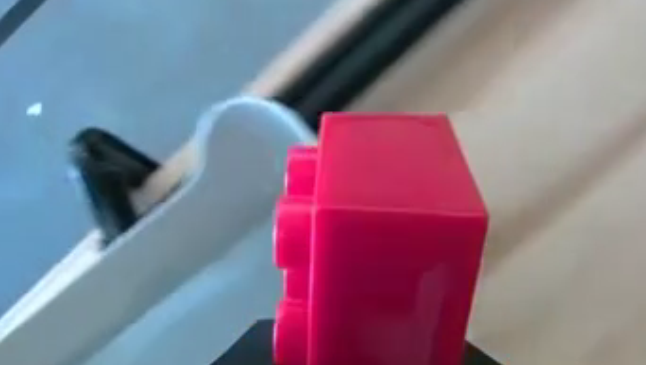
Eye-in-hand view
(1) Find the distance between the spot at (475, 38) and the red block located at (391, 278).
Solution: It comes to 0.222 m.
(2) So is the red block located at (391, 278) further from the camera than 0.1 m, would you say? Answer yes or no.
Solution: No.
(3) I'd like the distance from the camera to the spot at (123, 231).
Solution: 0.254 m, roughly.
